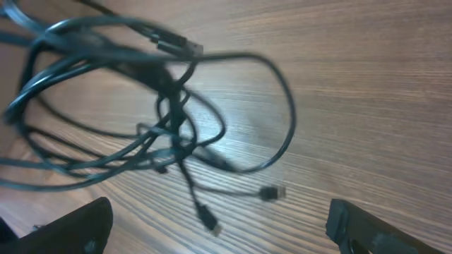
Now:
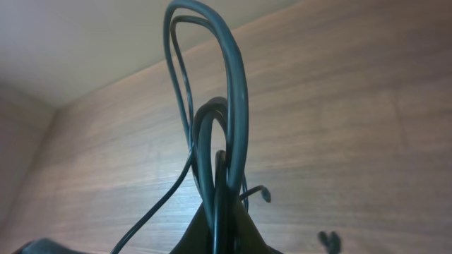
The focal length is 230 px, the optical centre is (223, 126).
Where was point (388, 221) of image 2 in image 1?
out of view
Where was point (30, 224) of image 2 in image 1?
[57, 105]
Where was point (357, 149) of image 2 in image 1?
[446, 91]
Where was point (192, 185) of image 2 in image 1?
[219, 97]
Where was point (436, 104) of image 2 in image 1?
out of view
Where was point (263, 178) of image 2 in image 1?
[304, 104]
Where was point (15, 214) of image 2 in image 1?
[46, 94]
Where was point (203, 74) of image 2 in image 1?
out of view
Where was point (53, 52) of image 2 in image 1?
out of view
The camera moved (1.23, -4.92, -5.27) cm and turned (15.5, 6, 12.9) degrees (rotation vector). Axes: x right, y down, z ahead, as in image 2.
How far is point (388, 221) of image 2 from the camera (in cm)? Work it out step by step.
Match in image 1: out of view, so can't triangulate
Depth: about 26.7 cm
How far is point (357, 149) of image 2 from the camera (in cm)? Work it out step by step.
Match in image 1: (446, 91)
Lens distortion: small
With the camera's turn undone = (446, 91) rotated by (-15.5, -6, -12.9) degrees = (393, 112)
Parallax in y = 112 - 149 = -37 px
Pixels from centre = 112 - 126 = -14 px
Depth = (focal length * move down - pixels from centre * move ahead) / parallax = (230 * (-4.92) - (-14) * (-5.27)) / (-37) = (-1131.6 - 73.78) / (-37) = -1205.38 / (-37) = 32.6 cm
